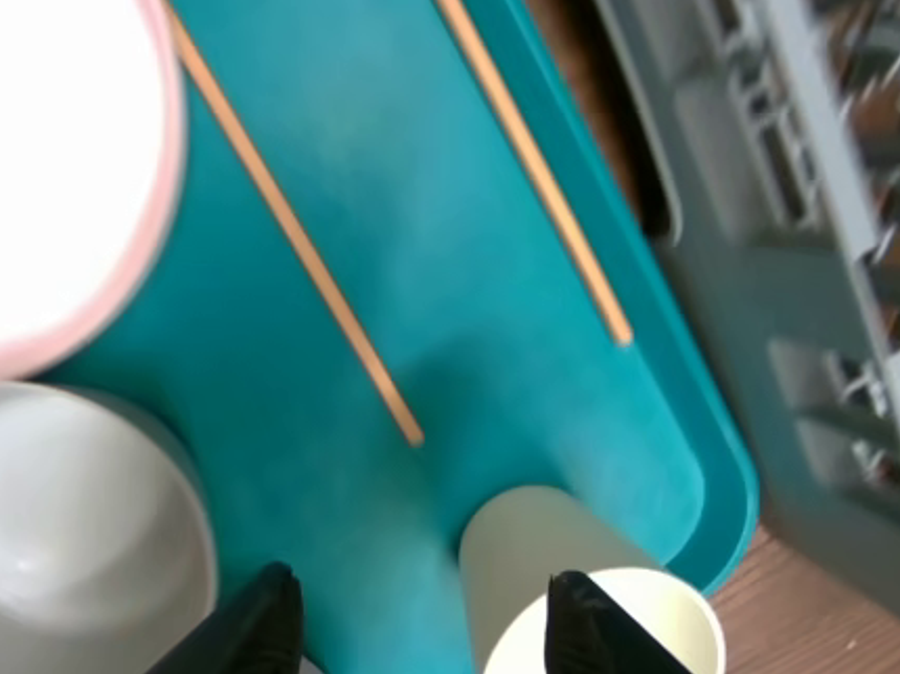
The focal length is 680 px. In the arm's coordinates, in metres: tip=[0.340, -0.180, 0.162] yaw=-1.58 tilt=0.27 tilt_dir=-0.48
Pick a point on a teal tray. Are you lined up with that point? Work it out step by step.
Teal tray: pixel (547, 407)
Going straight down, the gripper lands at: (368, 355)
Gap right in the image ≈ 0.071 m
Gap up in the image ≈ -0.022 m
Image right, in the arm's axes = (cos(yaw), sin(yaw)) = (cos(-1.58), sin(-1.58)) = (-0.009, -1.000)
Image up, in the arm's axes = (-sin(yaw), cos(yaw)) = (1.000, -0.009)
Move = gap right · image right + gap up · image up = 0.071 · (-0.009, -1.000) + (-0.022) · (1.000, -0.009) = (-0.023, -0.071) m
Target = tip + move = (0.340, -0.180) + (-0.023, -0.071) = (0.317, -0.251) m
Length of the move = √((-0.023)² + (-0.071)²) = 0.075 m
Lined up (within 0.02 m)? 0.075 ≥ 0.02, so no
